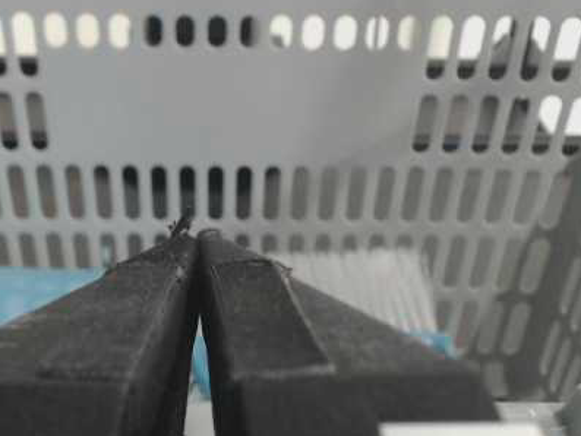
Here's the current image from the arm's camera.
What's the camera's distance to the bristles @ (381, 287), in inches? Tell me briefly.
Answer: Relative to the camera, the bristles @ (381, 287) sits at a depth of 20 in.
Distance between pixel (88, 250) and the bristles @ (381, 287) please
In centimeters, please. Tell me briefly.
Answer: The direct distance between pixel (88, 250) and the bristles @ (381, 287) works out to 17 cm.
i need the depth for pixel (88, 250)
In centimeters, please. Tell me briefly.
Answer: Pixel (88, 250) has a depth from the camera of 54 cm.
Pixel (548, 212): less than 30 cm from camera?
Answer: No.
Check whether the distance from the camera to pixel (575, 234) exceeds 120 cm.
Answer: No.
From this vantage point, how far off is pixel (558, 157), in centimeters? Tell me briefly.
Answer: Along the camera's viewing axis, pixel (558, 157) is 54 cm out.
